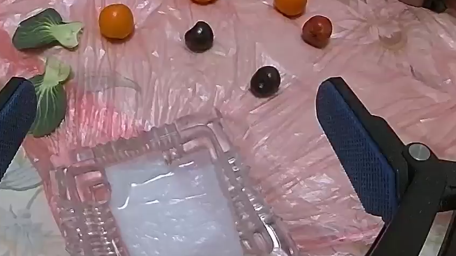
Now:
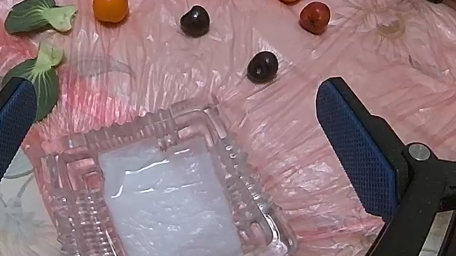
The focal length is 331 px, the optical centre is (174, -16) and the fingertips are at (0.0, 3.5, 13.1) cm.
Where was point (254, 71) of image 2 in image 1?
[257, 85]
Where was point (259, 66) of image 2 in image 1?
[262, 81]
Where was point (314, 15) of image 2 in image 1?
[316, 28]
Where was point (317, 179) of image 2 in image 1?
[318, 190]
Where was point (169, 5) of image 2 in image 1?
[174, 20]
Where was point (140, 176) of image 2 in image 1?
[146, 188]
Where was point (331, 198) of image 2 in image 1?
[332, 209]
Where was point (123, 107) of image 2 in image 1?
[129, 121]
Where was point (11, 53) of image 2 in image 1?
[19, 69]
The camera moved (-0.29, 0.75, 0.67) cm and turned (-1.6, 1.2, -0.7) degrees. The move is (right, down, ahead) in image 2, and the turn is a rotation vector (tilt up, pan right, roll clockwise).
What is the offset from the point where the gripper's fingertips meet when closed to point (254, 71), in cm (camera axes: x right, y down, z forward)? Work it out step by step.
Match in image 1: (257, 85)
Lens distortion: small
Corrected for the turn = (257, 85) rotated by (1.6, -1.2, 0.7) degrees = (248, 75)
Shift in x = 248 - 254 = -6 px, too small to triangulate
Depth by eye: about 28.0 cm
Right of the camera: about 7.1 cm
Down from the camera: about 7.7 cm
Offset = (right, down, depth) - fingertips = (7.1, 7.7, 28.0) - (0.0, 3.5, 13.1) = (7.1, 4.2, 14.9) cm
Between the fingers? no
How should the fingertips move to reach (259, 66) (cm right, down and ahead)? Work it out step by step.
Match in image 1: (262, 81)
Lens distortion: small
Corrected for the turn = (262, 81) rotated by (1.6, -1.2, 0.7) degrees = (253, 72)
Shift in x = 253 - 259 = -6 px, too small to triangulate
Depth by eye: about 27.7 cm
Right of the camera: about 7.5 cm
Down from the camera: about 7.2 cm
Offset = (right, down, depth) - fingertips = (7.5, 7.2, 27.7) - (0.0, 3.5, 13.1) = (7.5, 3.7, 14.6) cm
Between the fingers? no
